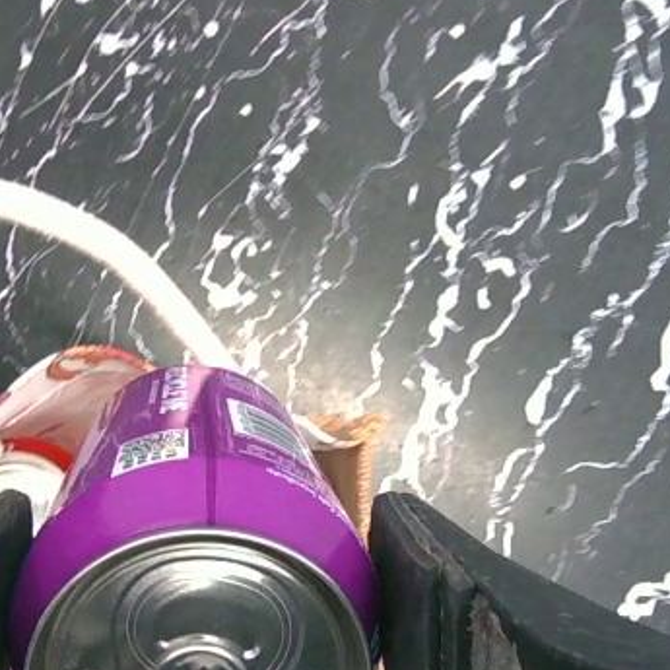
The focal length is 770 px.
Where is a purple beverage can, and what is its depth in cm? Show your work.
Pixel: (193, 622)
Edges: (19, 586), (375, 616)
Size in pixels = √((375 − 19)² + (616 − 586)²) = 357 px
Actual size ≈ 5.8 cm
Depth = focal length × actual size / size in pixels = 770 × 5.8 / 357 = 12.5 cm
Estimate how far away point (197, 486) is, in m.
0.122
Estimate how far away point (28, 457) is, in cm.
29.6
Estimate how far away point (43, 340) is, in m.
0.412
